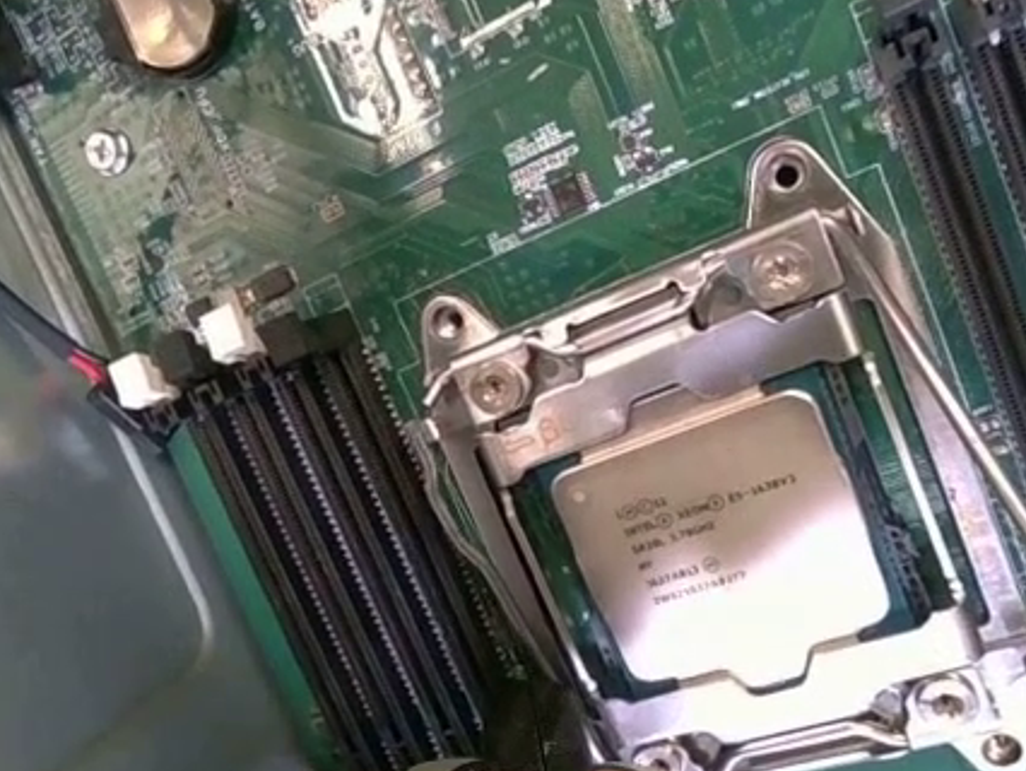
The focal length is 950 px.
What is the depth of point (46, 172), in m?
0.177
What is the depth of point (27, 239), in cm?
17.3
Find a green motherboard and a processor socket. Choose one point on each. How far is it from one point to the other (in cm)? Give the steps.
Green motherboard: pixel (637, 27), depth ≈ 13.9 cm
Processor socket: pixel (723, 511), depth ≈ 14.5 cm
Difference across the image ≈ 7.3 cm
Depth difference = 14.5 - 13.9 = 0.6 cm
Straight-line distance = sqrt(difference across the image^2 + depth difference^2) = sqrt(7.3^2 + 0.6^2) = 7.3 cm
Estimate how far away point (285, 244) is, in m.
0.166
